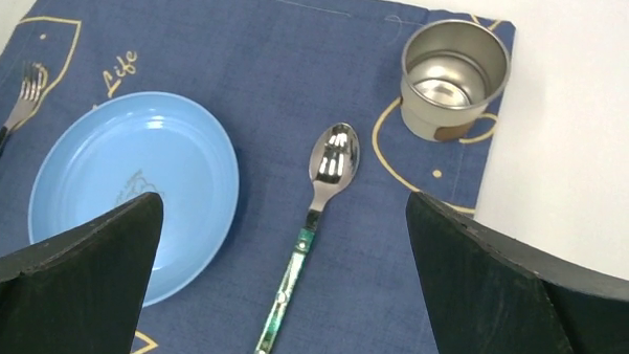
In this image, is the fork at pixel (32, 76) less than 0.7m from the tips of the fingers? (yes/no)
yes
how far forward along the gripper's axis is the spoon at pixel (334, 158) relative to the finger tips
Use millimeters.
139mm
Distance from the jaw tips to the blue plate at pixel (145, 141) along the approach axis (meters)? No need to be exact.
0.18m
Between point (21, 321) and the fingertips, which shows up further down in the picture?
point (21, 321)
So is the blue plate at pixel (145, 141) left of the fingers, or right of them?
left
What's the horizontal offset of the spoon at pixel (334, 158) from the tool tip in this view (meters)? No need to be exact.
right 0.04m
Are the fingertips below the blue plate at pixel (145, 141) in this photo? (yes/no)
yes
